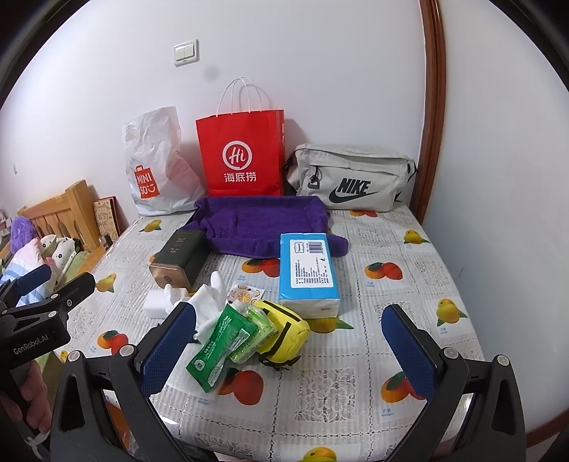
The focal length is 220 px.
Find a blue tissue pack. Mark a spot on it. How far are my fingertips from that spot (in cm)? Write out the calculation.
Where the fingertips would meet: pixel (290, 302), depth ~ 12.9 cm
Blue tissue pack: pixel (307, 281), depth ~ 32.7 cm
Forward = object depth - fingertip depth = 32.7 - 12.9 = 19.8 cm
Right of the fingertips ~ 2.6 cm
Down from the fingertips ~ 2.4 cm
Total distance = sqrt(forward**2 + right**2 + down**2) = sqrt(19.8**2 + 2.6**2 + 2.4**2) = 20.1 cm
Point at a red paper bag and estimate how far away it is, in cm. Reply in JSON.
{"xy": [242, 146], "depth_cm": 54.3}
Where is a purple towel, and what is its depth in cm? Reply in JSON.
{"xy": [245, 226], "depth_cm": 54.9}
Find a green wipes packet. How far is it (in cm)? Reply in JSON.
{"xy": [232, 329], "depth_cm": 26.6}
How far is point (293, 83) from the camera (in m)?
0.536
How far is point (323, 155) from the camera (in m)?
0.558
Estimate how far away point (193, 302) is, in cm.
29.7
